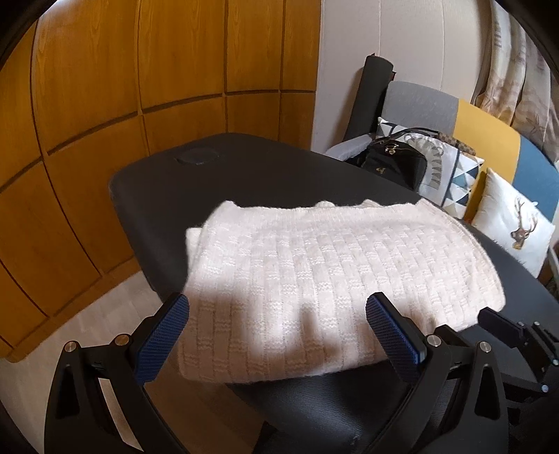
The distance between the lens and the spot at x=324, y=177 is 507 mm.
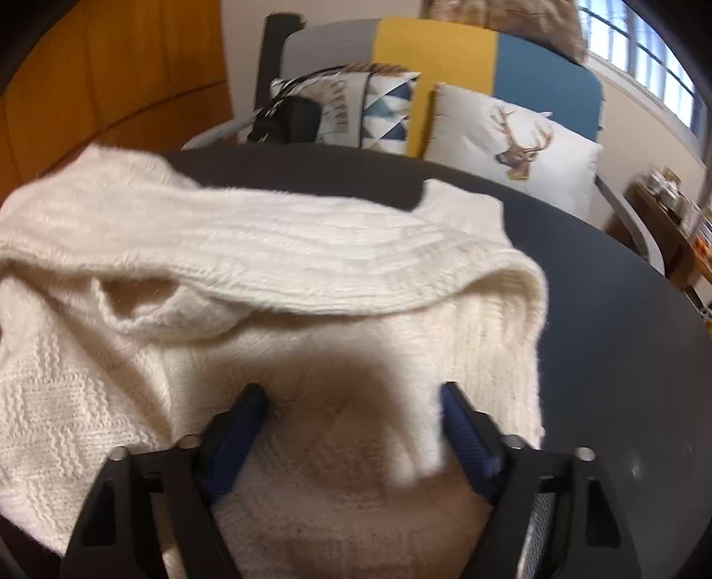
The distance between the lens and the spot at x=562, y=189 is 538 mm.
